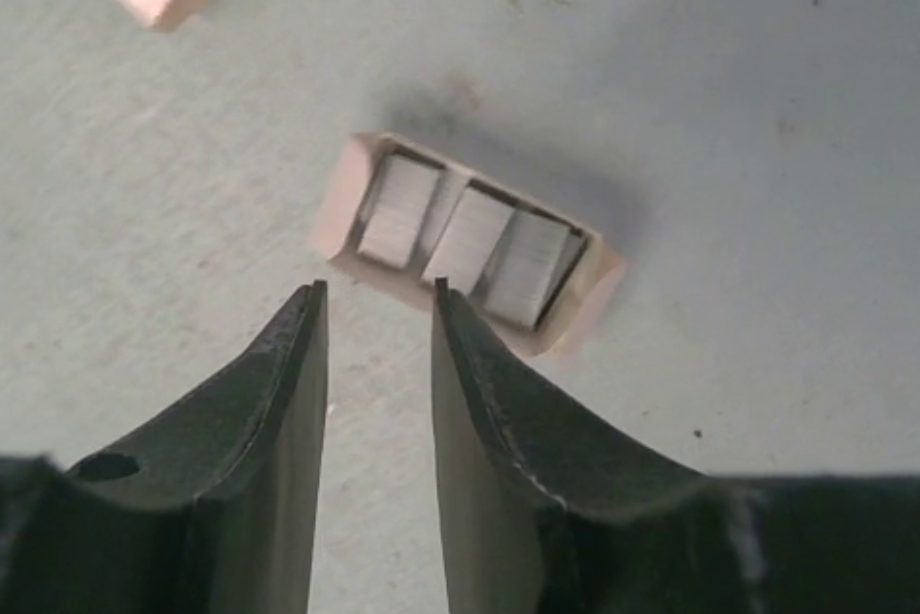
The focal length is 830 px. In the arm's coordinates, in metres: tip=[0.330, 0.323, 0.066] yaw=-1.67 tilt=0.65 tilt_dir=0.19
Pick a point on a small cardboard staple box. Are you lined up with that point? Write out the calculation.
Small cardboard staple box: pixel (568, 318)
Going straight down, the gripper lands at: (421, 227)
Error right in the image ≈ 0.035 m
Error up in the image ≈ -0.019 m
Image right, in the arm's axes = (cos(yaw), sin(yaw)) = (cos(-1.67), sin(-1.67)) = (-0.099, -0.995)
Image up, in the arm's axes = (-sin(yaw), cos(yaw)) = (0.995, -0.099)
Move = error right × image right + error up × image up = 0.035 × (-0.099, -0.995) + (-0.019) × (0.995, -0.099) = (-0.022, -0.033) m
Goal = tip + move = (0.330, 0.323) + (-0.022, -0.033) = (0.308, 0.290) m
Distance to move = √((-0.022)² + (-0.033)²) = 0.040 m
Lined up (within 0.02 m)? 0.040 ≥ 0.02, so no
